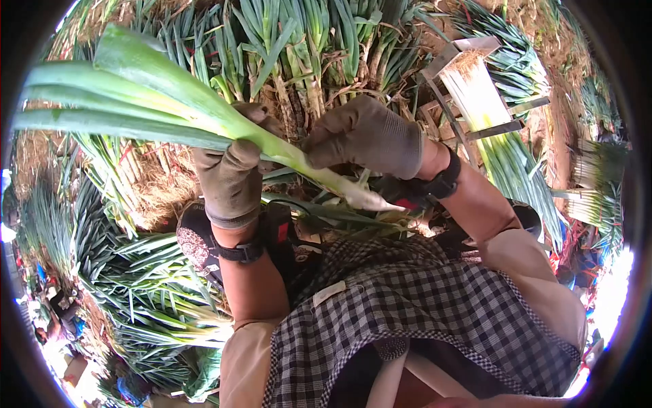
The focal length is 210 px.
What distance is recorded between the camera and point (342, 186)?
25.9cm

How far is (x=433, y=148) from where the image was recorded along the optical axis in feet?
0.61

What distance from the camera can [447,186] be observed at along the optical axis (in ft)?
0.68

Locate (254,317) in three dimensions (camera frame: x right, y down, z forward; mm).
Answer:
(-113, 196, 309)

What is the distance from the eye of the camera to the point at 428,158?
0.18 m

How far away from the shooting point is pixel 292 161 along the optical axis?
188mm

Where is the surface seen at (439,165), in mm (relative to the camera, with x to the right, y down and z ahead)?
(125, -39, 189)

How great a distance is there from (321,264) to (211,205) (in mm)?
260

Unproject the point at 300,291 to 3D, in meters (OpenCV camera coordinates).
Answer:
(-0.037, 0.162, 0.361)

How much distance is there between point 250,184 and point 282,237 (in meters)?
0.11

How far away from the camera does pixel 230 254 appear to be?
240 millimetres

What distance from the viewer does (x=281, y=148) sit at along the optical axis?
0.17 m

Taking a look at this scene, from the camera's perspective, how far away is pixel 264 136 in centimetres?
15.7

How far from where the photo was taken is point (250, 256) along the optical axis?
24.7 cm
